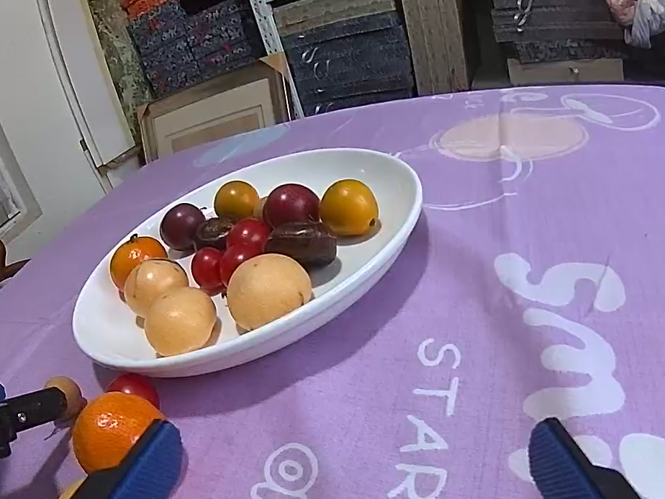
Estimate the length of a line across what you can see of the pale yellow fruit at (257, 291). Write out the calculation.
True size ≈ 4.5 cm
Edge pixels: (228, 306), (304, 268)
Apparent size = √((304 − 228)² + (306 − 268)²) = 85 px
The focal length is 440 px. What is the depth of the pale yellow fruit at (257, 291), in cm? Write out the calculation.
Depth = focal length × true size ÷ apparent size = 440 × 4.5 ÷ 85 = 23.3 cm
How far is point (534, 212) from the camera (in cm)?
28.4
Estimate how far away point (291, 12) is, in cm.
118.6
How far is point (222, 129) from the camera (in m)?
1.380
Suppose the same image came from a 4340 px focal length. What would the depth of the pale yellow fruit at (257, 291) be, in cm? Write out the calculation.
Depth = focal length × true size ÷ apparent size = 4340 × 4.5 ÷ 85 = 229.8 cm
